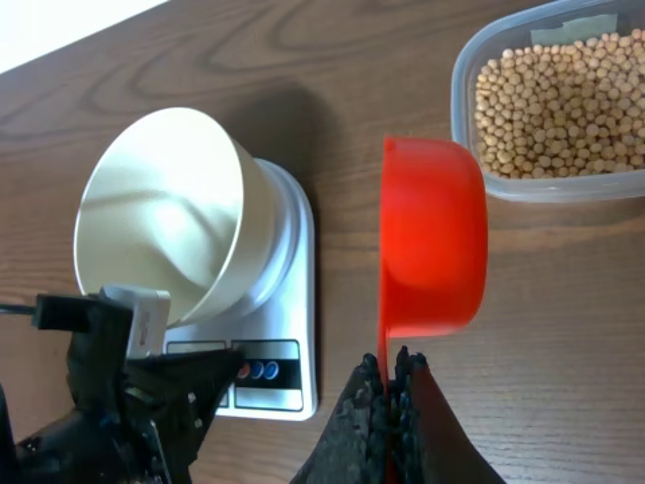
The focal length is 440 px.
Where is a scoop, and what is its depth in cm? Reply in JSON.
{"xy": [433, 195], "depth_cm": 9.6}
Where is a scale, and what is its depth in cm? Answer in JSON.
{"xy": [266, 327], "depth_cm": 35.2}
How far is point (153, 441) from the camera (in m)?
0.26
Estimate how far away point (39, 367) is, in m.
0.49
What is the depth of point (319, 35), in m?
0.42
